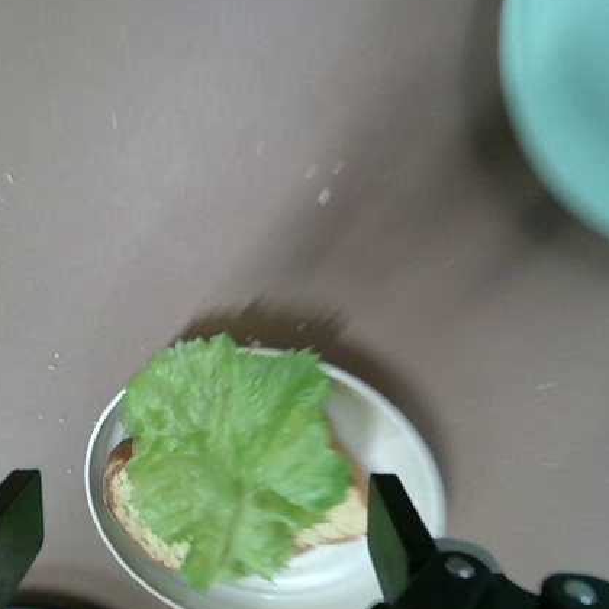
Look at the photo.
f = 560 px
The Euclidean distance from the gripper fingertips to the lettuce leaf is 14.1 cm.
